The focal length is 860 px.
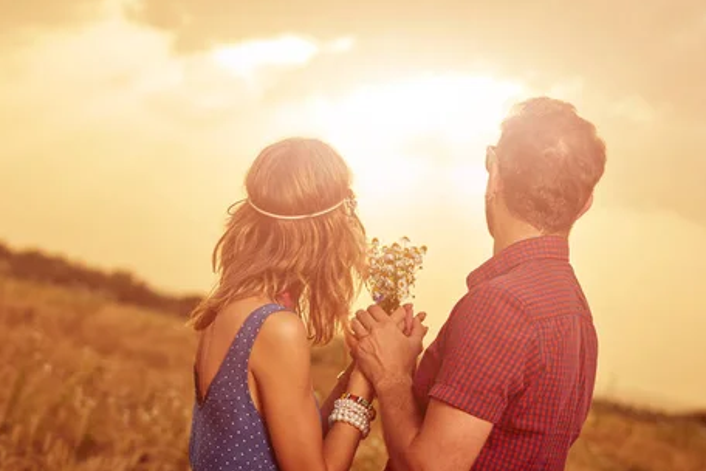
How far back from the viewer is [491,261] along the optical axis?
2808 millimetres

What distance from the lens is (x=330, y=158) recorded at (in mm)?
3003

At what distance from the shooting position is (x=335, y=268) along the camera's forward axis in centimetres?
303

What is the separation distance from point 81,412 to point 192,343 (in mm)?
8120

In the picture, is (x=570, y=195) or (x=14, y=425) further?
(x=14, y=425)

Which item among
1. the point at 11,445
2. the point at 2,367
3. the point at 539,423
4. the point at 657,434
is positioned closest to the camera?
the point at 539,423

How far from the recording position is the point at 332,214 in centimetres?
299

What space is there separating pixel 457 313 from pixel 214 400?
0.90 meters

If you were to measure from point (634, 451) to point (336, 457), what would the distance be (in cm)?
1107

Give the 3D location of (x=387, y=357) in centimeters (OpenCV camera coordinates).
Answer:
(11, 40, 281)

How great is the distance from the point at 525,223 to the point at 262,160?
0.93 m

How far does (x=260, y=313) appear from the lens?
281cm

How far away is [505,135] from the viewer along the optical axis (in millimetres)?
2746

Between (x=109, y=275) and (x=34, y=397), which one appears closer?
(x=34, y=397)

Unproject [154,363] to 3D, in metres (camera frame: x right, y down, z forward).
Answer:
(-2.81, 1.81, 12.27)

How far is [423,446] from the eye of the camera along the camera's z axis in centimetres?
250

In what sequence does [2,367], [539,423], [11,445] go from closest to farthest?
[539,423], [11,445], [2,367]

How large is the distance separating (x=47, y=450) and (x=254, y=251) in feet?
11.7

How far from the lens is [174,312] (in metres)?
25.4

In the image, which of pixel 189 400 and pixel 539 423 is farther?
pixel 189 400

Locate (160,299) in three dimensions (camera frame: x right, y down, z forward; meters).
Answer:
(-6.27, 2.09, 28.21)

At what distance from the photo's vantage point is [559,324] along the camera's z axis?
8.66 feet

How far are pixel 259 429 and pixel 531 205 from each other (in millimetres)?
1179
